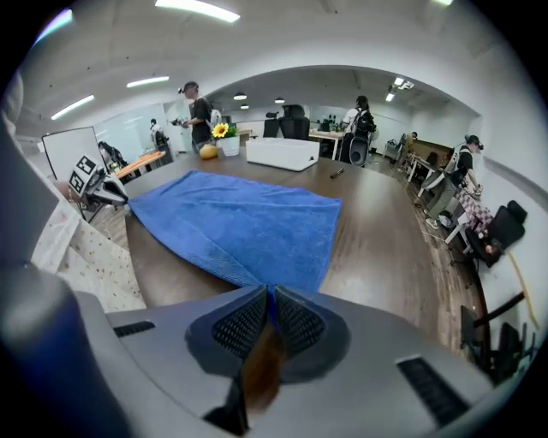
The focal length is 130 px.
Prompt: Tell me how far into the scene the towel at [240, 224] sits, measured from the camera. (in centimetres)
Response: about 21.6cm

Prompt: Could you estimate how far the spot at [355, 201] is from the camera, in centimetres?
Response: about 28.0cm

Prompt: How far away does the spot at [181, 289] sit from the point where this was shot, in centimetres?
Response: about 12.7cm

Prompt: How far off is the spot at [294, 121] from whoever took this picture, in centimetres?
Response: about 133.7cm

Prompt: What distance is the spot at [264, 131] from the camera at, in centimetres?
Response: about 256.5cm

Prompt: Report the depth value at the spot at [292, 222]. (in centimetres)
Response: about 21.8cm

